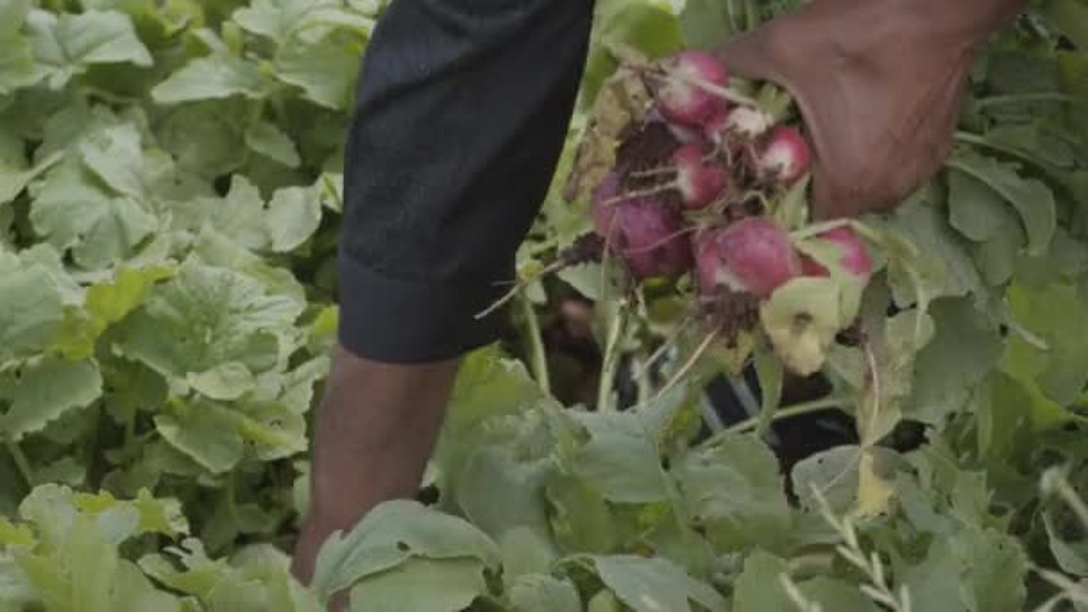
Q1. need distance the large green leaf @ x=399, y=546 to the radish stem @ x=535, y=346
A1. ~1.3 feet

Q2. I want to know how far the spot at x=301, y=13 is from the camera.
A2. ~6.2 feet

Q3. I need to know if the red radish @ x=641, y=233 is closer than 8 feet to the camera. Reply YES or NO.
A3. YES

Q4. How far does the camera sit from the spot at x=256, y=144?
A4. ~6.2 feet

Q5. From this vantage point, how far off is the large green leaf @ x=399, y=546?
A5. ~4.8 feet

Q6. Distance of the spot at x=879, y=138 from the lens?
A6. ~4.1 feet

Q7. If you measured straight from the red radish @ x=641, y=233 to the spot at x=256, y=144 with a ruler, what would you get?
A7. ~2.1 feet

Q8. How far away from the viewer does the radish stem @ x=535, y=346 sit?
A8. ~6.0 feet

